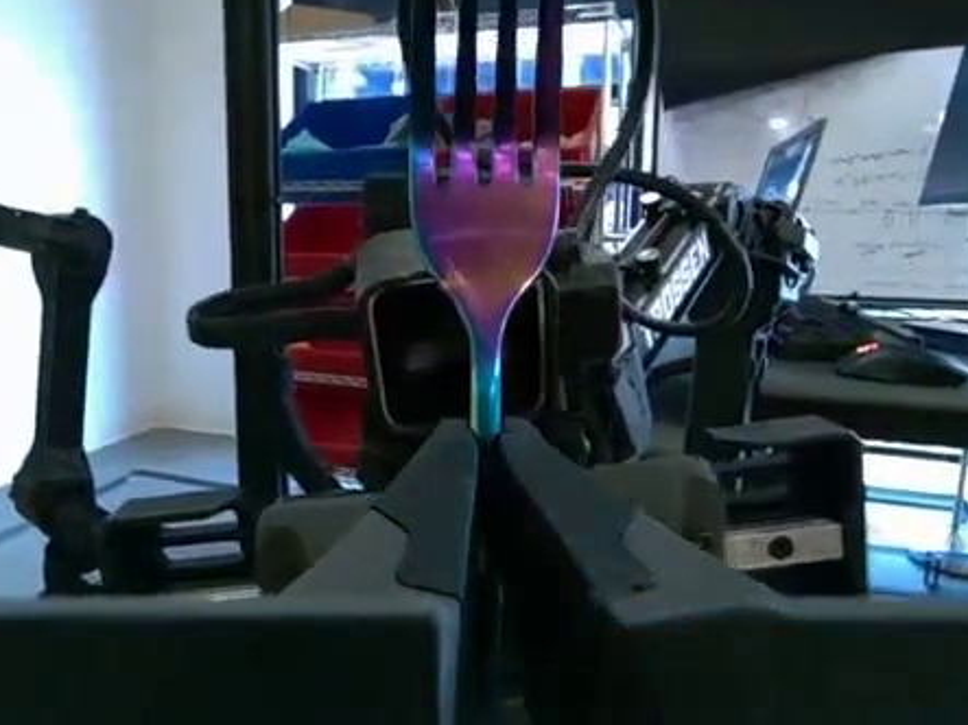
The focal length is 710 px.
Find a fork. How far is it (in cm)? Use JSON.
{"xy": [486, 210], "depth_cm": 10.8}
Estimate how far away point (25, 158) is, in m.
2.656
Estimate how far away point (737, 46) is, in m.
2.665
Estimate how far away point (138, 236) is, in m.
3.113
